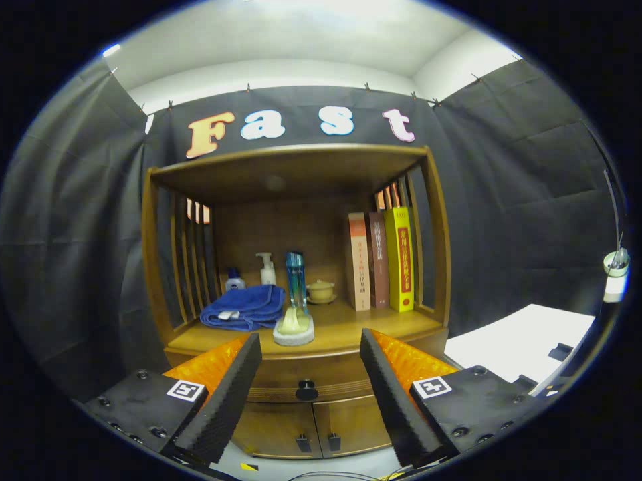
point 343,290 camera range	71.9cm.
deeper object, the countertop seen at 342,324 vs the drawer seen at 302,375	The countertop.
sensor-to-point 192,299 distance	46.2cm.
farther-by point 309,89 vs point 257,296	70.3cm.
shallower of point 426,272 and point 463,124	Point 426,272.
